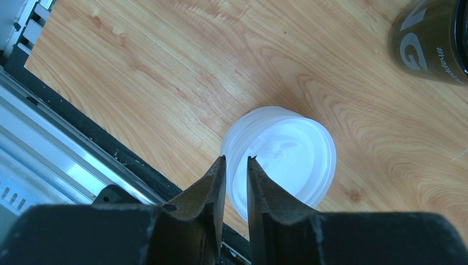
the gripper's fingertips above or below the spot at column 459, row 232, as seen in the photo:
Above.
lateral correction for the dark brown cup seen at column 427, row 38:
Right.
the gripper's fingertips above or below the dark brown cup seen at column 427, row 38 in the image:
Below.
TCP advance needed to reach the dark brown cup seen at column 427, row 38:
0.056 m.
